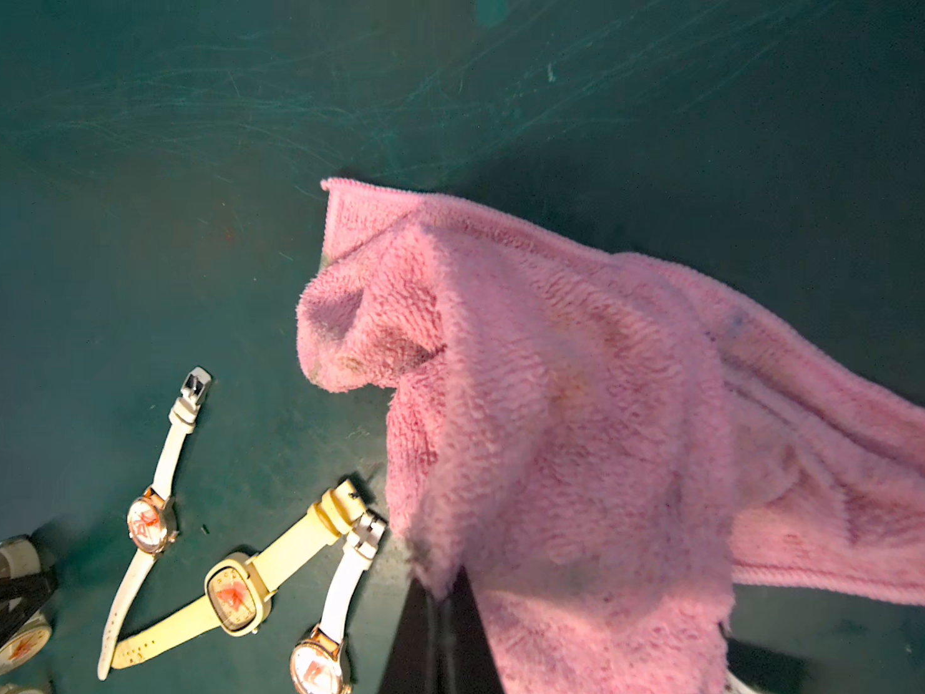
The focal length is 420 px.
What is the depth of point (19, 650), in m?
0.272
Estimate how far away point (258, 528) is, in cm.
20.8
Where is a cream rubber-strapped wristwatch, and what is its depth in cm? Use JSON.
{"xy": [150, 516], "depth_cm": 22.5}
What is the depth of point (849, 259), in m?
0.121
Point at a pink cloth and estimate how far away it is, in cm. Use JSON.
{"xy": [769, 464], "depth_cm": 11.9}
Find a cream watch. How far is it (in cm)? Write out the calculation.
Position in the image: (245, 578)
Opposite edges: (221, 561), (266, 617)
Apparent size = sqrt((266 - 221)**2 + (617 - 561)**2) = 72 px
Actual size ~ 3.4 cm
Depth = focal length * actual size / apparent size = 420 * 3.4 / 72 = 19.8 cm
